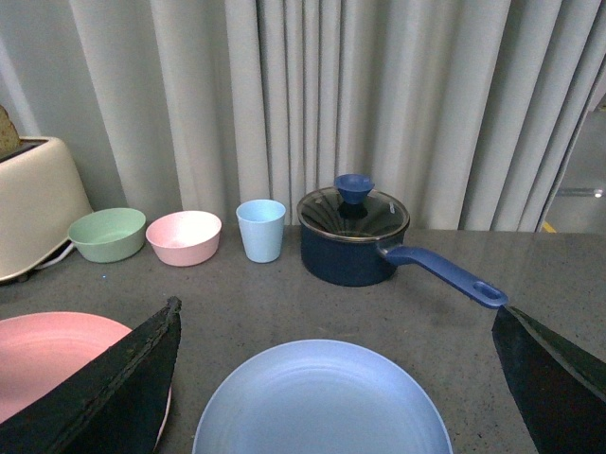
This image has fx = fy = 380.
**Question:** How far is the light blue plate at (322, 402) from where the picture was taken?
a: 7.9 inches
b: 15.1 inches
c: 4.2 inches
d: 28.9 inches
**Answer:** b: 15.1 inches

**Question:** Find the depth of the spot at pixel (115, 226).
a: 7.2 inches
b: 11.1 inches
c: 26.3 inches
d: 17.1 inches
**Answer:** c: 26.3 inches

**Question:** For my depth test, please say which of the spot at pixel (533, 416) and the spot at pixel (402, 159) is the farther object.
a: the spot at pixel (402, 159)
b: the spot at pixel (533, 416)
**Answer:** a: the spot at pixel (402, 159)

**Question:** depth from camera for the spot at pixel (409, 390)
a: 9.8 inches
b: 15.0 inches
**Answer:** b: 15.0 inches

**Question:** Report the point-to-point distance between the light blue plate at (322, 402) and the spot at pixel (296, 181).
a: 9.4 inches
b: 15.0 inches
**Answer:** b: 15.0 inches

**Question:** Give me the direct distance from the spot at pixel (561, 192) to the spot at pixel (402, 159).
a: 11.8 inches
b: 7.1 inches
**Answer:** a: 11.8 inches

